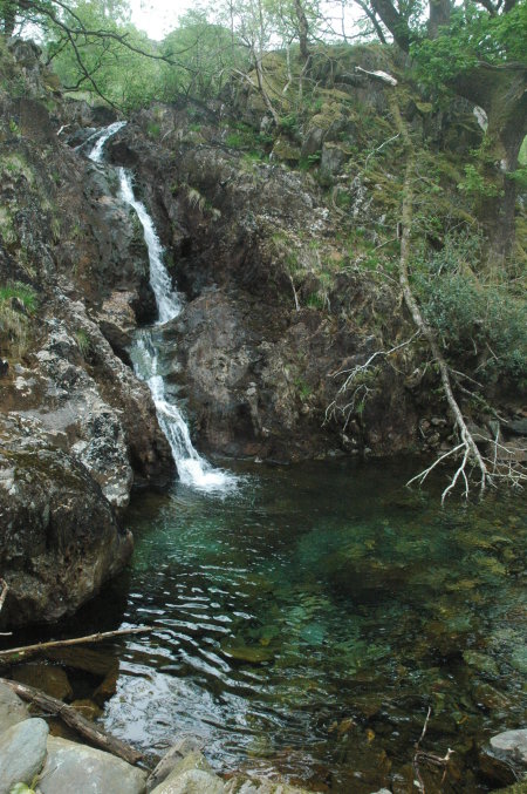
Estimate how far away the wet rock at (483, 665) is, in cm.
518.0
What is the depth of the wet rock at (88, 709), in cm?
428.9
